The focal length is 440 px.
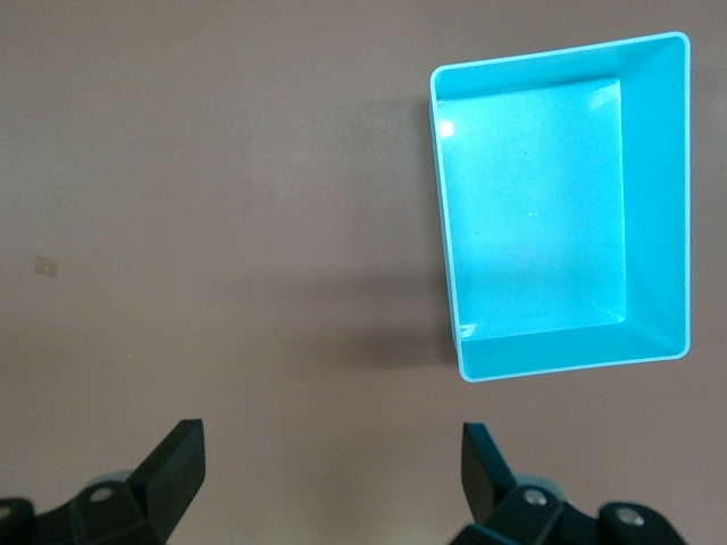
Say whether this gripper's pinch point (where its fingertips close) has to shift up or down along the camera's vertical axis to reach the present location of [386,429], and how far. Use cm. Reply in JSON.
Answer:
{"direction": "down", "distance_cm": 14.9}

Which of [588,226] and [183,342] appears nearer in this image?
[588,226]

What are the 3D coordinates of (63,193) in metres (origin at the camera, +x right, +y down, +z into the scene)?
(-0.380, -0.101, 0.545)

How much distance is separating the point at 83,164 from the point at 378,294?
1.311 feet

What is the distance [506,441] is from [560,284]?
0.22 m

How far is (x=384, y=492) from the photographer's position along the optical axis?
0.60 meters

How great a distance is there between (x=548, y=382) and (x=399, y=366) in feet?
0.64

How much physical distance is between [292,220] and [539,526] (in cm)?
48.1

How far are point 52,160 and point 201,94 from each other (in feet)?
0.68

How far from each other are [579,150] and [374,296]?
0.989 ft

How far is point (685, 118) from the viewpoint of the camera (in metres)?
0.41

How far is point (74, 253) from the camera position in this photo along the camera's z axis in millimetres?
558

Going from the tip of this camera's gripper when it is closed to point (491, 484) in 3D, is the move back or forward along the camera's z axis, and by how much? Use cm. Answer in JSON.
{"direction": "back", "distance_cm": 5.0}

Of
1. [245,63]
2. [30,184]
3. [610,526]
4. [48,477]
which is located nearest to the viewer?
[610,526]

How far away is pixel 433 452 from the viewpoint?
23.28 inches

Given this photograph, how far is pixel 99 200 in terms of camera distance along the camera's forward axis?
0.55 m

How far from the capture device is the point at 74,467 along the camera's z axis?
0.61 m

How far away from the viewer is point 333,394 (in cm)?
58.1

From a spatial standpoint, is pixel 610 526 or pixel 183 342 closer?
pixel 610 526

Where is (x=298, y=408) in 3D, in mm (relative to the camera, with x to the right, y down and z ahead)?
(-91, 179, 586)

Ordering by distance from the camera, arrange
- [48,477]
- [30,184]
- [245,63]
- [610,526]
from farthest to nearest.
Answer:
1. [48,477]
2. [30,184]
3. [245,63]
4. [610,526]

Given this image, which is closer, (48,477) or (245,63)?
(245,63)

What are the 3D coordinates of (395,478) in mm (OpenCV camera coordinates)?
(40, 280, 600)

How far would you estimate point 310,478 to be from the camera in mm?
605

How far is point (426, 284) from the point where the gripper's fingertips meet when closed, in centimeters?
39.9

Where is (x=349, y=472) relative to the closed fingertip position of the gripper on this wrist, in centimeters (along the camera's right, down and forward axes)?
(-1.3, 21.3, 43.7)

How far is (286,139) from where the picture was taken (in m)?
0.53
